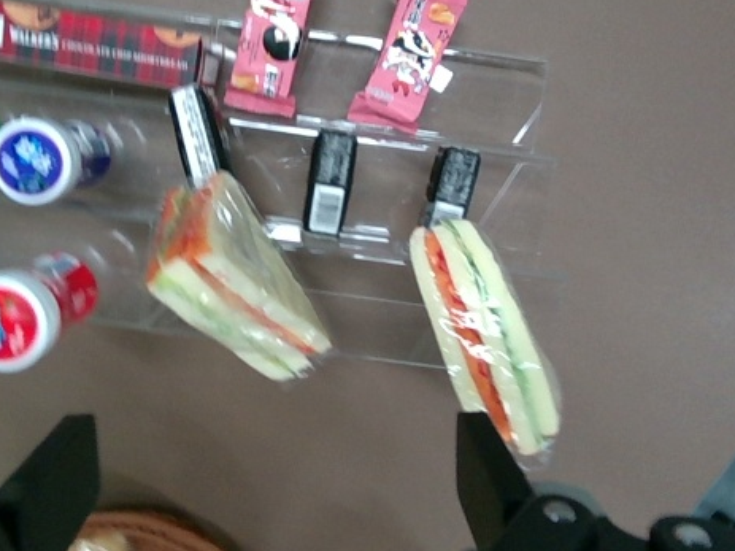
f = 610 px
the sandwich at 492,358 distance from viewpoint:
347 millimetres.
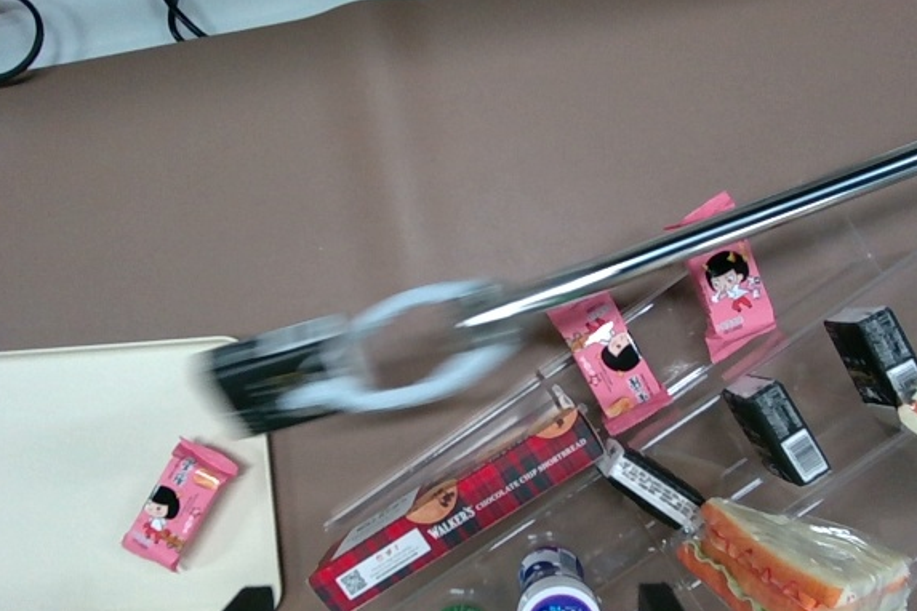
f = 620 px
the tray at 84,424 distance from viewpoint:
564 millimetres.
